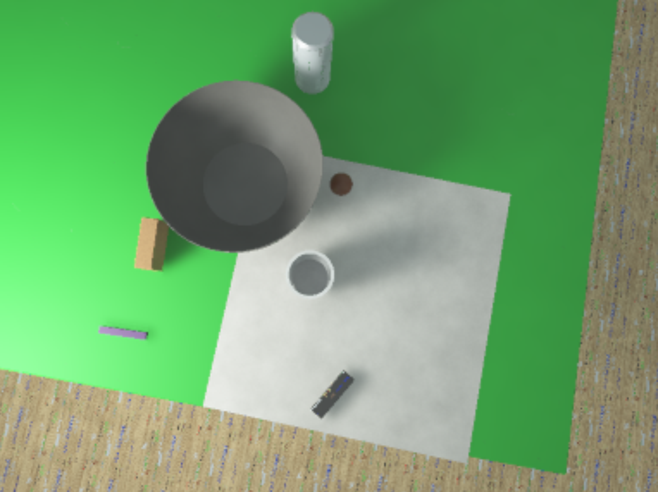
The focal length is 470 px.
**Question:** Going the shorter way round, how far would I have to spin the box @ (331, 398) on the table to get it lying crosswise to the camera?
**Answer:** 49°

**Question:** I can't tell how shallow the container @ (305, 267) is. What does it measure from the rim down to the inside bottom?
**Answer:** 7 centimeters

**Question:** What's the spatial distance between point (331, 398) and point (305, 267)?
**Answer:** 19 centimeters

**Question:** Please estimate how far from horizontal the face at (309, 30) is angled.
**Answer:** 0°

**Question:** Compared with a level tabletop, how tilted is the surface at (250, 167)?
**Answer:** 0°

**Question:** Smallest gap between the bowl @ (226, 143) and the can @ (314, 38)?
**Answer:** 5 centimeters

